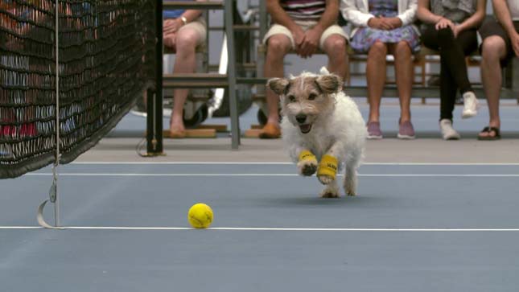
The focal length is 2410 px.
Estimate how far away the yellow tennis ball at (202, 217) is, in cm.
977.2
